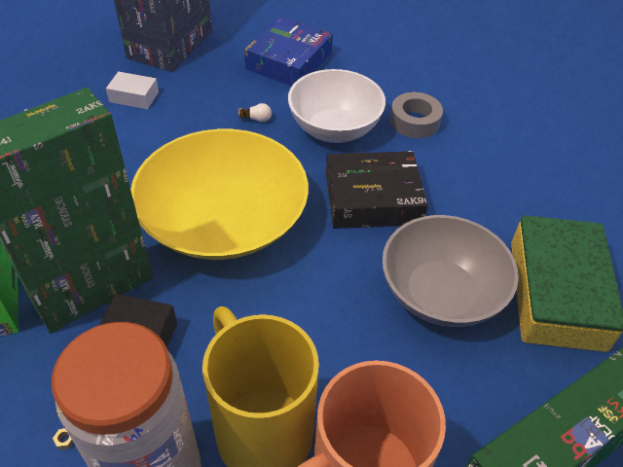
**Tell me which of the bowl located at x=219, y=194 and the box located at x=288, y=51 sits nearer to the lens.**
the bowl

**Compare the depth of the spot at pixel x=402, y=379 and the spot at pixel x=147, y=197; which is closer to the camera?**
the spot at pixel x=402, y=379

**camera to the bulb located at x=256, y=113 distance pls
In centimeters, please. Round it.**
about 70 cm

